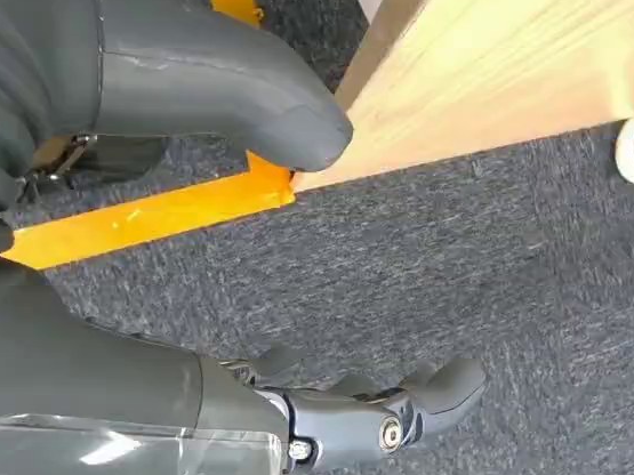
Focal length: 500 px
**Estimate how far from the lens the spot at column 617, row 429 is.**
The spot at column 617, row 429 sits about 78.8 centimeters away.

**Estimate how far from the lens the spot at column 91, row 188 is.**
The spot at column 91, row 188 sits about 70.8 centimeters away.

**Estimate how far from the lens the spot at column 587, row 346 is.**
The spot at column 587, row 346 sits about 77.9 centimeters away.

**Estimate how far from the lens the spot at column 48, row 176 is.**
The spot at column 48, row 176 sits about 67.1 centimeters away.

**Estimate how far from the lens the spot at column 335, row 51 is.**
The spot at column 335, row 51 sits about 73.6 centimeters away.

